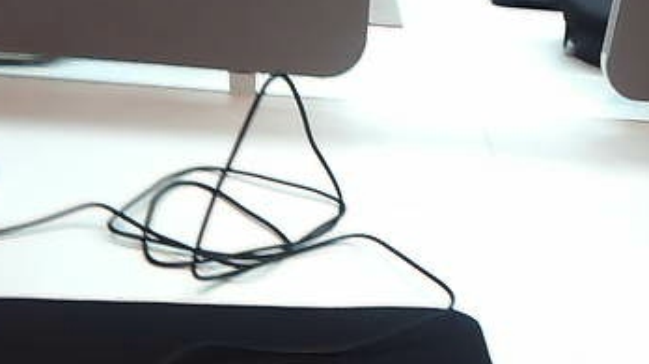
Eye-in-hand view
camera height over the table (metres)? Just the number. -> 0.235
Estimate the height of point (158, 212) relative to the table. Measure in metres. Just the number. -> 0.000
